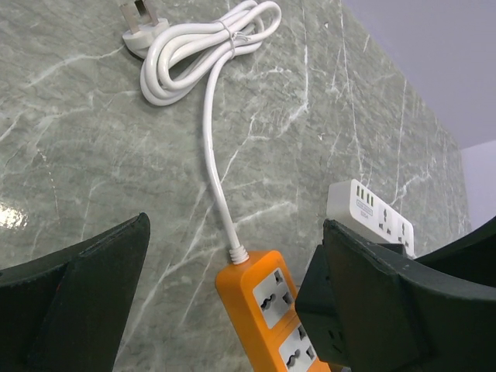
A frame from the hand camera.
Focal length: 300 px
Is the white power strip located at (353,205) found on the right side of the jaws from the camera's view? yes
Is the orange power strip located at (266,344) right of the gripper or left of it? right
What is the depth value of the orange power strip located at (266,344) (cm)? No need to be exact. approx. 22 centimetres
The white power strip located at (353,205): how far in front of the fingers, along the direction the hand points (cm)? No need to be exact. approx. 12 centimetres
